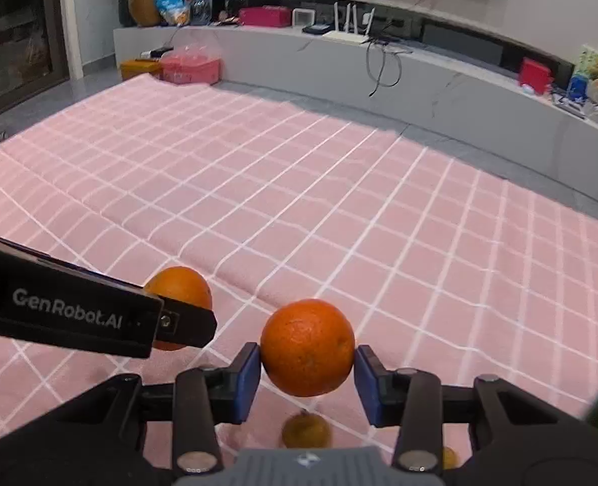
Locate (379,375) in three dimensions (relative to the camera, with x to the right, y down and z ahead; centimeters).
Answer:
(2.4, 4.0, 10.7)

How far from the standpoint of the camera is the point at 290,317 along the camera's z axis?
13.6cm

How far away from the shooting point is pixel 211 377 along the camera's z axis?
0.333 feet

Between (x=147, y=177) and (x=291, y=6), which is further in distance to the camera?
(x=291, y=6)

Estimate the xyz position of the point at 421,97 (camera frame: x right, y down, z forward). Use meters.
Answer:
(0.515, -0.626, 1.464)

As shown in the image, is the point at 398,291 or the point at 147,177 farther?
the point at 147,177

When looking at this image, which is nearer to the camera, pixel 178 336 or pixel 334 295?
pixel 178 336

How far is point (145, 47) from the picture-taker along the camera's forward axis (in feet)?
6.65

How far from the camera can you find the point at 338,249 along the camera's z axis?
12.36 inches

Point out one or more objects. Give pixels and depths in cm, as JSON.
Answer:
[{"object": "pink checked cloth", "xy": [364, 206], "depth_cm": 36.4}]

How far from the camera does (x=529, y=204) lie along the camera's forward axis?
0.39 m

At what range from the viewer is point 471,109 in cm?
138.0

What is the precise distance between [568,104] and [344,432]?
1682mm

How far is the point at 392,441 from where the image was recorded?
0.19 metres

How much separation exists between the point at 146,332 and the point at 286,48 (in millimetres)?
1798

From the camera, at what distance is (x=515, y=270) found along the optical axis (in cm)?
30.6

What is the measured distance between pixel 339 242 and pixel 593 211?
58.03 inches

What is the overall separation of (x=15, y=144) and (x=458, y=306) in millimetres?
652
